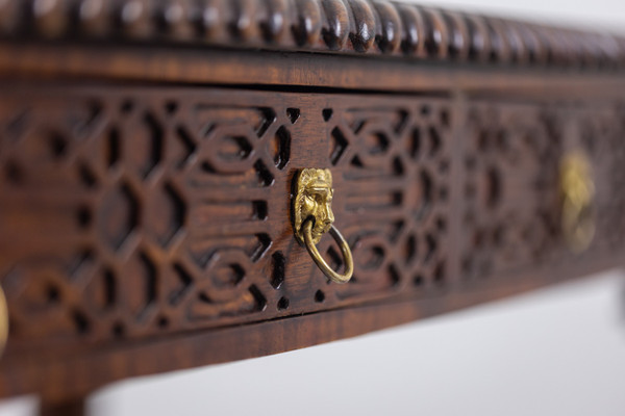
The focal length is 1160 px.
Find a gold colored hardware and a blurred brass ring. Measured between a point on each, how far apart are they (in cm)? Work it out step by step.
Gold colored hardware: at (318, 219), depth ≈ 50.8 cm
Blurred brass ring: at (322, 261), depth ≈ 50.2 cm
Gap across the image ≈ 1.8 cm
Depth gap = 50.8 - 50.2 = 0.6 cm
Straight-line distance = √(gap across the image² + depth gap²) = √(1.8² + 0.6²) = 1.9 cm
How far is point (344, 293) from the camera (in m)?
0.544
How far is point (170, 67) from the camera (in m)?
0.458
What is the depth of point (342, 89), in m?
0.530
